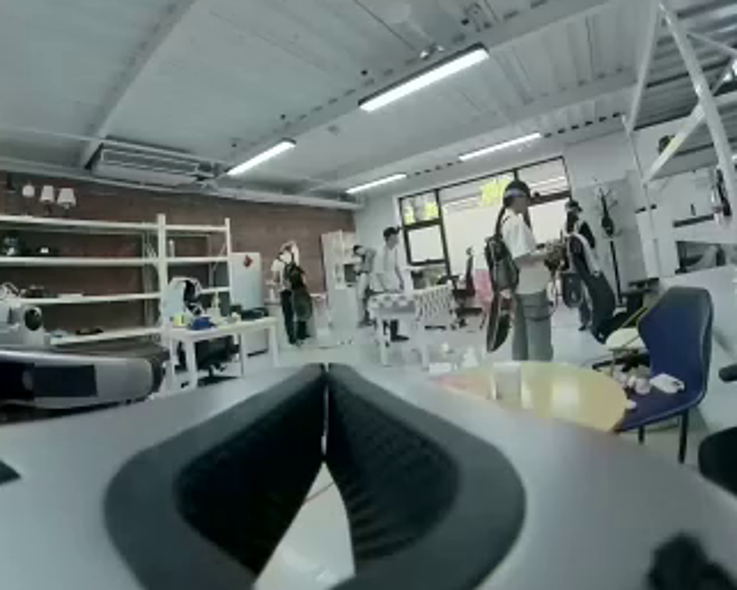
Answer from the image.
**how far past the surface at [579, 258] is the surface at [402, 106], depth-wise**
1.2 meters

**Distance of the surface at [379, 26] from camera < 4.1 meters?**
yes

**Tell me which of the surface at [173, 187] and the surface at [49, 148] is more distant from the lens.**
the surface at [173, 187]

**The surface at [552, 102] vs the surface at [159, 42]: how much deeper into the scene is the first?**
2.1 meters

**dist the surface at [379, 26] to the surface at [552, 102]?**
2.9 meters

